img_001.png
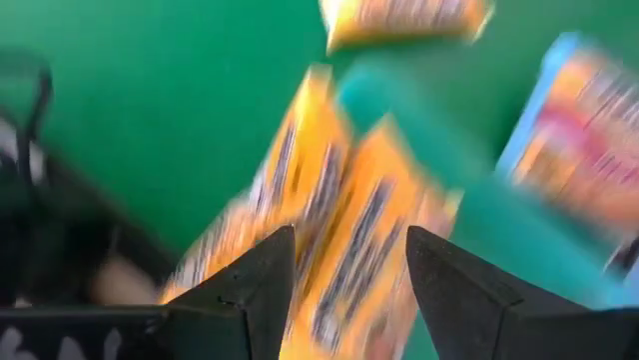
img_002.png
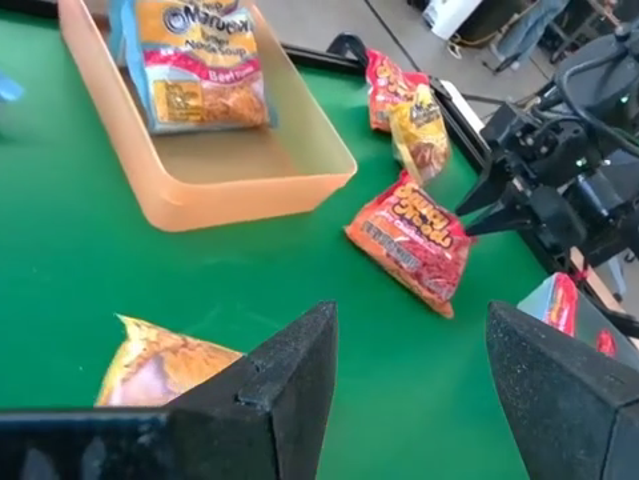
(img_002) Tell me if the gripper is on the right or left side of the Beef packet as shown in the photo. right
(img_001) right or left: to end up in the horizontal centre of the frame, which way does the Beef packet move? left
